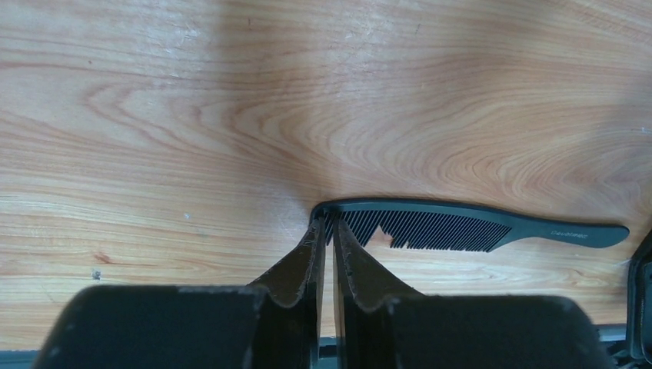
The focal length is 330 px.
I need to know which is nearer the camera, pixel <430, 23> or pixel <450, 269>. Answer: Pixel <430, 23>
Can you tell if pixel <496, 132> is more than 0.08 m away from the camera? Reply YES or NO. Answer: YES
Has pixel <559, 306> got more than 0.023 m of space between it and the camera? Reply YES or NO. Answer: YES
